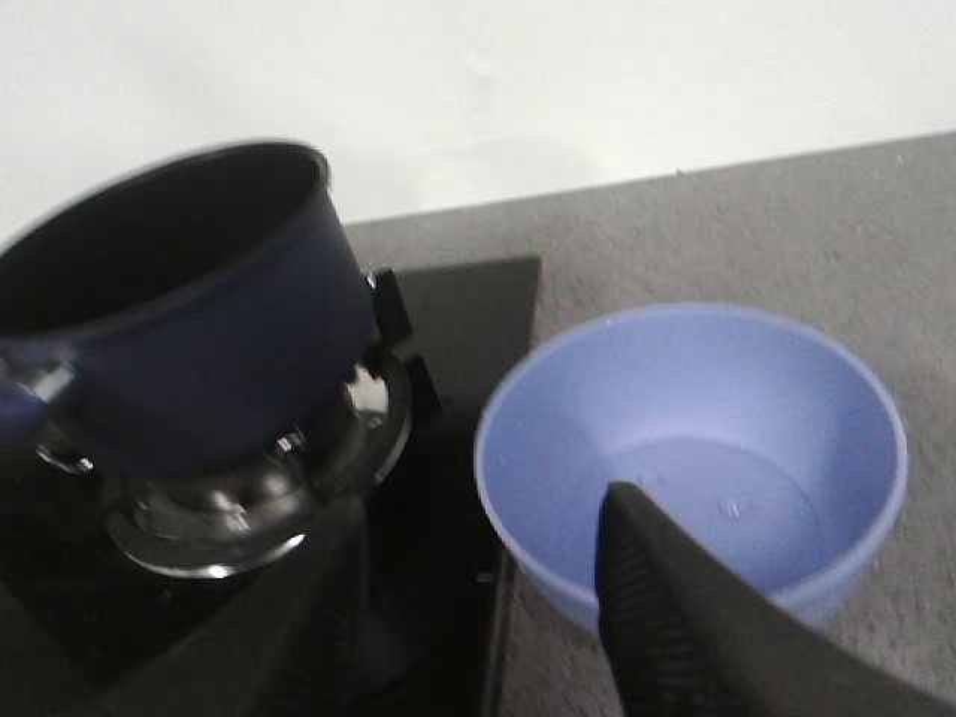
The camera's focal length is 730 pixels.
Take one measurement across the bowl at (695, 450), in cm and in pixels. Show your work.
True span ≈ 14.3 cm
Edge pixels: (476, 475), (907, 458)
Apparent span = √((907 − 476)² + (475 − 458)²) = 431 px
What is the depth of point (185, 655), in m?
0.072
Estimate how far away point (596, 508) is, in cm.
32.8
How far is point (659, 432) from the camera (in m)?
0.344
